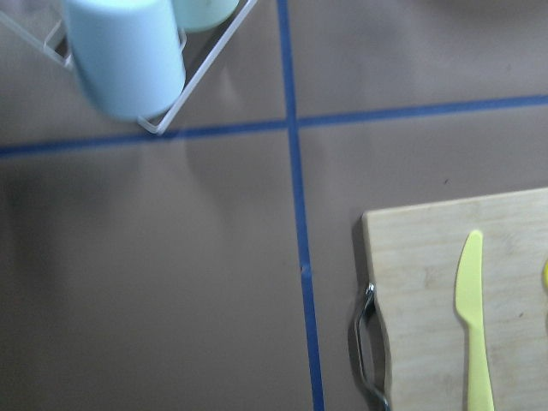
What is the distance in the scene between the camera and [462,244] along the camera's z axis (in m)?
0.350

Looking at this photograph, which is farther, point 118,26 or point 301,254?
point 301,254

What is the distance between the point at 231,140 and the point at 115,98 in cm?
12.6

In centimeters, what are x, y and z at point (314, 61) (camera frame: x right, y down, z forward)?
(3.7, -13.7, 37.1)

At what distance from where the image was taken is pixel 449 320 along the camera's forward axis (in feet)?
1.140

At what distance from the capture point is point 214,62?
37.1 cm

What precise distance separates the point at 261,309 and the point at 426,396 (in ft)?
0.532

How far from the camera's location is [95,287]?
0.363m

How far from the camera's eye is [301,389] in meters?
0.360

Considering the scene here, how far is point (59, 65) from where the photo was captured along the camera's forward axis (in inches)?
14.65

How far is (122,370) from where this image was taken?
360 mm

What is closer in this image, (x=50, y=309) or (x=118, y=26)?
(x=118, y=26)

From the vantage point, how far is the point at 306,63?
14.61 inches

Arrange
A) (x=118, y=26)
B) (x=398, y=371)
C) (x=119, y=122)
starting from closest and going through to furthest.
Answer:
(x=118, y=26) < (x=398, y=371) < (x=119, y=122)

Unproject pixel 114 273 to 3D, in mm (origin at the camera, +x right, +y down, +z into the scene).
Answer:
(-146, 60, 364)

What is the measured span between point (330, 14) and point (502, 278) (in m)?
0.285

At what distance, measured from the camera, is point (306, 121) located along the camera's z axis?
370mm

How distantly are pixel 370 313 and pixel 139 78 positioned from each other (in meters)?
0.271

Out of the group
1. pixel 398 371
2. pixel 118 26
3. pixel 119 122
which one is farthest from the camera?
pixel 119 122

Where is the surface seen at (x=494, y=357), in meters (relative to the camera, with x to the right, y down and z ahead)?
(0.192, 0.131, 0.347)

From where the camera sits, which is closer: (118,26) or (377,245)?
(118,26)

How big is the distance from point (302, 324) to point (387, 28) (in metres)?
0.285

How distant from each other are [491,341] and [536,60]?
26.1 centimetres
